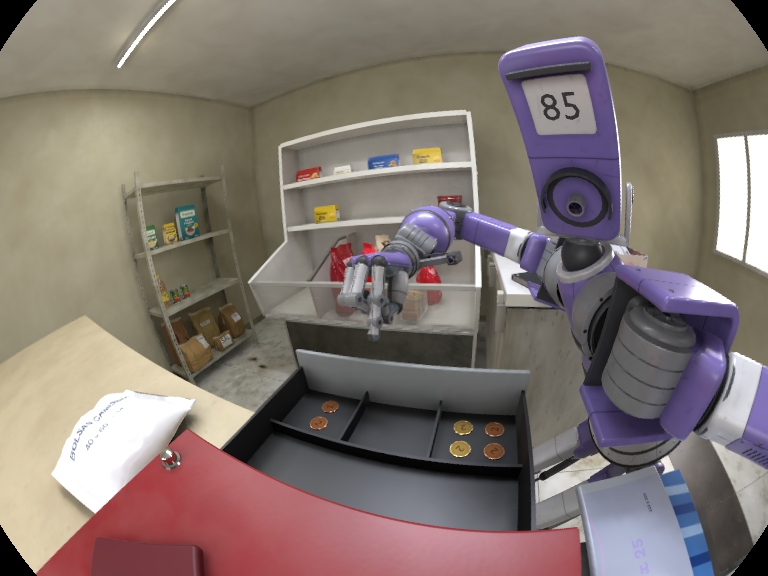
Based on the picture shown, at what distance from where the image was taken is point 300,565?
0.099m

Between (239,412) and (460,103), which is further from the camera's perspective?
(460,103)

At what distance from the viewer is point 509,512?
6.99 inches

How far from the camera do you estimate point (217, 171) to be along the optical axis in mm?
2344

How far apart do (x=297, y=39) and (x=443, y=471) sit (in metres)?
2.549

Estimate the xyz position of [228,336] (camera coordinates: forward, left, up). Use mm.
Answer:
(2226, 1451, -452)

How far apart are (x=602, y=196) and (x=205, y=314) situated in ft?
9.016

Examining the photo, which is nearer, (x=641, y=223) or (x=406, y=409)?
(x=406, y=409)

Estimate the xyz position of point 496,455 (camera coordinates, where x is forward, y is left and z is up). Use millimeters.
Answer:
(247, -126, -188)

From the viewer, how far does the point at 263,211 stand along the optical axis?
119.69 inches

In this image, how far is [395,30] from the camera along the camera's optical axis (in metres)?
1.457

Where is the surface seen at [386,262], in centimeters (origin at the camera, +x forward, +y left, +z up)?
(32.6, -0.3, 3.1)

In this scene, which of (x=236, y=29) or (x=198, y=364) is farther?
(x=198, y=364)

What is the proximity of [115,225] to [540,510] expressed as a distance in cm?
287.7

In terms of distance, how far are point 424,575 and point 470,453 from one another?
0.185m

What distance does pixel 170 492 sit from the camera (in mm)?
131

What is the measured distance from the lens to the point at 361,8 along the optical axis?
1.138 meters

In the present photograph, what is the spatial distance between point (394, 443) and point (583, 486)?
228 millimetres

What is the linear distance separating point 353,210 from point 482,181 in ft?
3.932

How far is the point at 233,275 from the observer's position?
8.911 ft

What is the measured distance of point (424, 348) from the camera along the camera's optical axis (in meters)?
1.640

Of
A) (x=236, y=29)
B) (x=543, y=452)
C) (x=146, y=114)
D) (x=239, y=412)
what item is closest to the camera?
(x=239, y=412)

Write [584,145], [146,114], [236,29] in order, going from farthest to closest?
[146,114]
[236,29]
[584,145]
